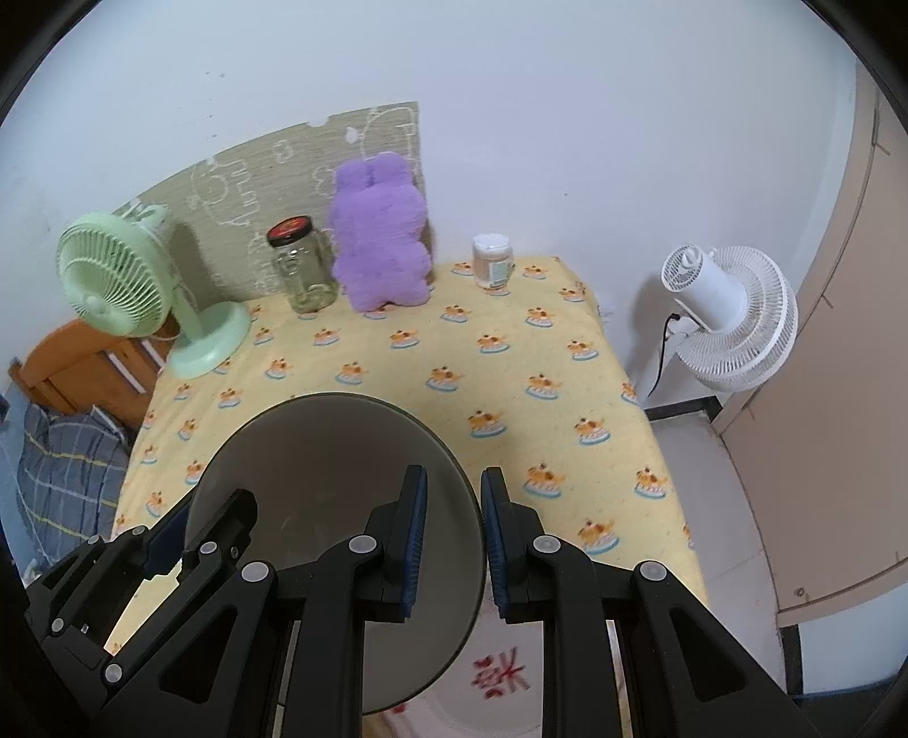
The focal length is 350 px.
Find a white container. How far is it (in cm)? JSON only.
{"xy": [493, 255], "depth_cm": 46.6}
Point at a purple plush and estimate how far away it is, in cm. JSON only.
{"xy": [376, 216], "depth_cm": 40.8}
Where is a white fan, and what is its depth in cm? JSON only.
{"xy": [736, 331], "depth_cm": 45.0}
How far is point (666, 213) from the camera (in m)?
0.511
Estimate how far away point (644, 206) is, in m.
0.502
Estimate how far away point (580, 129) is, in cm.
39.8
